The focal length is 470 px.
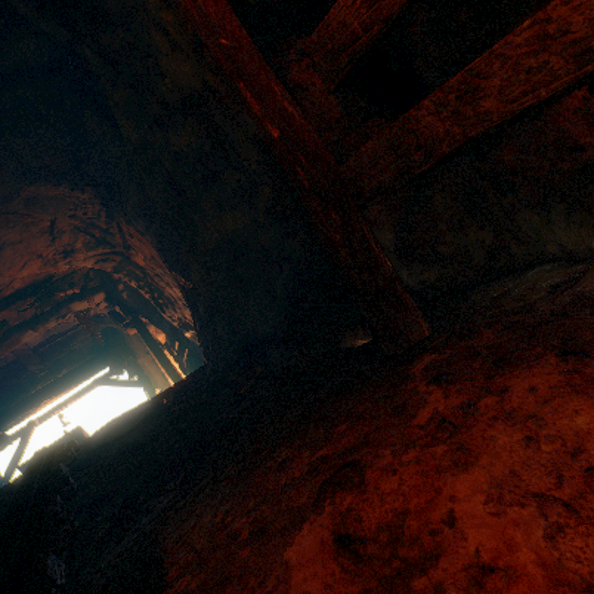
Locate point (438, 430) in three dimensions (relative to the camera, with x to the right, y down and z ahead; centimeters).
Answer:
(44, 40, 152)

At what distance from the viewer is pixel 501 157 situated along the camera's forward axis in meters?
2.24

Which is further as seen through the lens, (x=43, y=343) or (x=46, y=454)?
(x=43, y=343)

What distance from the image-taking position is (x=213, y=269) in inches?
214

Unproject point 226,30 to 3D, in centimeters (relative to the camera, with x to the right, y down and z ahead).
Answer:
(-35, -132, 219)

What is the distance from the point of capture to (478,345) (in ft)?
6.33

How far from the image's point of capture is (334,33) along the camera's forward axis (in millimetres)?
1812

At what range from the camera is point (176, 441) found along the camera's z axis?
3.75 meters

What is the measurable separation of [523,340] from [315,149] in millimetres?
1276

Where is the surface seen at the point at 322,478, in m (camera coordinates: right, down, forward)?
(0.09, 0.58, 1.65)

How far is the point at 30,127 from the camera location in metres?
6.56

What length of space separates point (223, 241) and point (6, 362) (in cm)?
882

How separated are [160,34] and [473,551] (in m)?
4.20

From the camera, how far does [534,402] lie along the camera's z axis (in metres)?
1.42

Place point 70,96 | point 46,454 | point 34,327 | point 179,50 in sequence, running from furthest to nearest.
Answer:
point 34,327 → point 70,96 → point 46,454 → point 179,50

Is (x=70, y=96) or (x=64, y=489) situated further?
(x=70, y=96)

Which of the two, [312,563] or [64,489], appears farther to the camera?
[64,489]

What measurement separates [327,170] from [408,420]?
123 centimetres

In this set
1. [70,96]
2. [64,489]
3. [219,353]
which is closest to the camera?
[64,489]

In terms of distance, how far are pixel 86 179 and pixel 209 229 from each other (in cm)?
343

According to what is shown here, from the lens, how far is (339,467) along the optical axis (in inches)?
65.0

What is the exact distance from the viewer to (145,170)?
5681 mm

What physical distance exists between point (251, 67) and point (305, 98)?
2.40 feet
